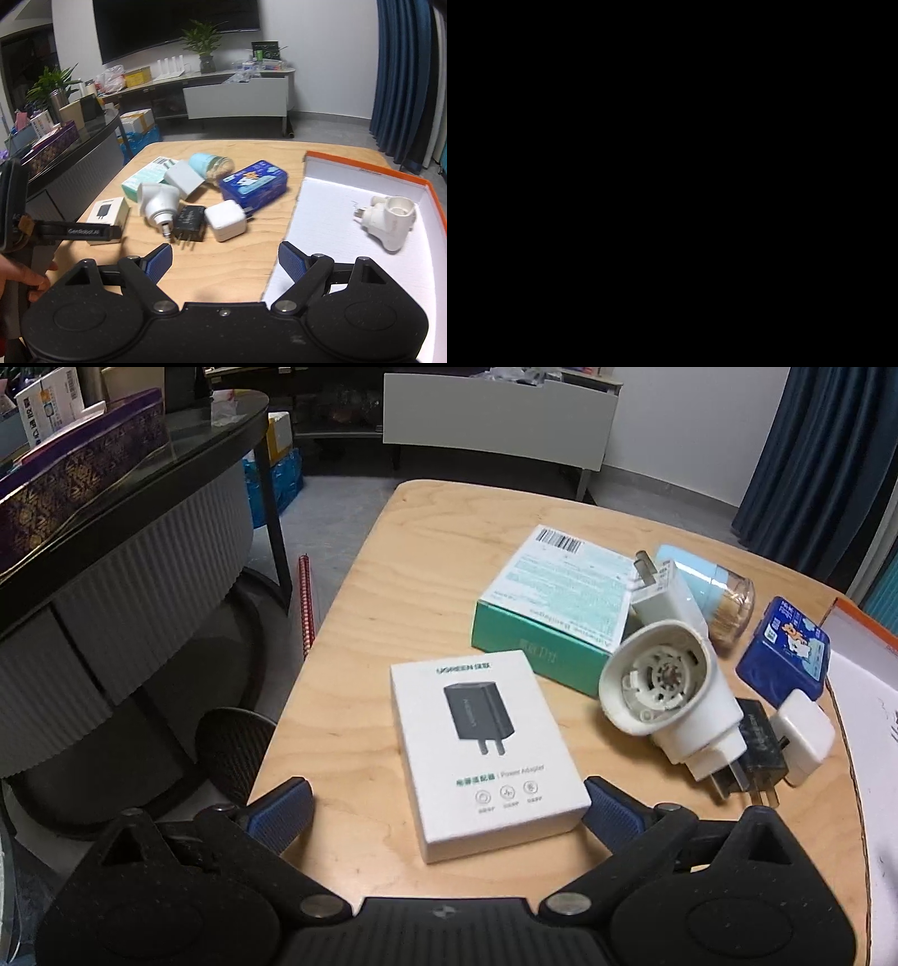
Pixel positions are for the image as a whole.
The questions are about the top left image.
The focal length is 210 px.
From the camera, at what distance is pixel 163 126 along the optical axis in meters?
1.575

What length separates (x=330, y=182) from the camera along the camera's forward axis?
0.301 metres

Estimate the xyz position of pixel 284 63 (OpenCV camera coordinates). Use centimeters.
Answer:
(37.3, -83.8, 108.1)

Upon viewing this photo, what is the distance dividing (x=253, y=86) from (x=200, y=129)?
1.992ft

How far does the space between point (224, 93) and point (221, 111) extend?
0.379 feet

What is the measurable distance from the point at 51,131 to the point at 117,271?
2.057ft

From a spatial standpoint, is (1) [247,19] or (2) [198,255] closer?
(2) [198,255]

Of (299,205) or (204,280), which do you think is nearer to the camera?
(204,280)

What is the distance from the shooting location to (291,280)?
0.193 meters

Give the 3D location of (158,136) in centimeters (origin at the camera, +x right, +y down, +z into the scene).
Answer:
(-46.6, -42.6, 137.4)

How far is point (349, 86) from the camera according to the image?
120.8 cm

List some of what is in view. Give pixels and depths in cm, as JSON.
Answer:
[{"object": "white-lined orange-rimmed tray", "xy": [391, 174], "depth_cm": 24.2}]

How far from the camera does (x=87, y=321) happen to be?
41mm

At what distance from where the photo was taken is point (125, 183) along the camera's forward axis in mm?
318

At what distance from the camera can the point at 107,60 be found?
131.3 cm

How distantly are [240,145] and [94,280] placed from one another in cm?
40.8

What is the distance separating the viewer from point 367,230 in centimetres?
22.1

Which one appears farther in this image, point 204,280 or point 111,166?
point 111,166
